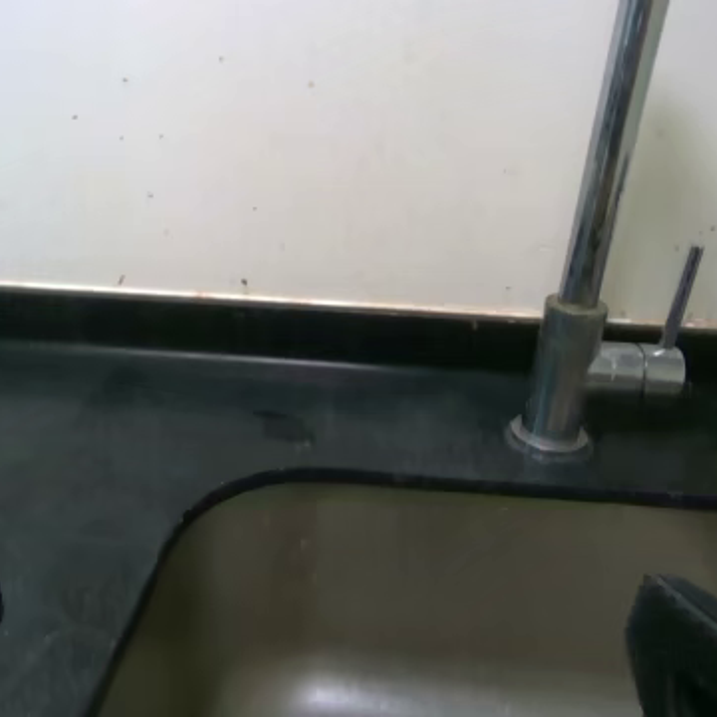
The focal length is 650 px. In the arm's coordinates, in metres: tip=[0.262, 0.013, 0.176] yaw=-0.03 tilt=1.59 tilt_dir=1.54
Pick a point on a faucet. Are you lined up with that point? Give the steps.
Faucet: at (594, 238)
Where the gripper would land if it went straight down: below the picture
Offset right in the picture: about 0.158 m
Offset up in the picture: about 0.303 m
Picture right, in the arm's axes = (cos(yaw), sin(yaw)) = (cos(-0.03), sin(-0.03)) = (1.000, -0.030)
Picture up, in the arm's axes = (-sin(yaw), cos(yaw)) = (0.030, 1.000)
Move = offset right * picture right + offset up * picture up = 0.158 * (1.000, -0.030) + 0.303 * (0.030, 1.000) = (0.167, 0.298) m
New position = tip + move = (0.262, 0.013) + (0.167, 0.298) = (0.429, 0.311) m
Length of the move = sqrt(0.167^2 + 0.298^2) = 0.342 m
Lined up (within 0.02 m)? 0.342 >= 0.02, so no
